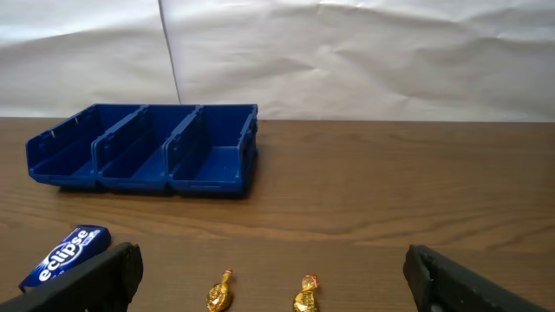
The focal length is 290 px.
To line the gripper up with the gold candy at (218, 298), it should move 0.054 meters to the left and 0.158 meters down.
The distance separating the blue mint pack at (88, 241) from the fingertips is 0.285 meters.
Along where the gripper points, the separation between its tips and the gold candy at (218, 298) is 0.091 meters.
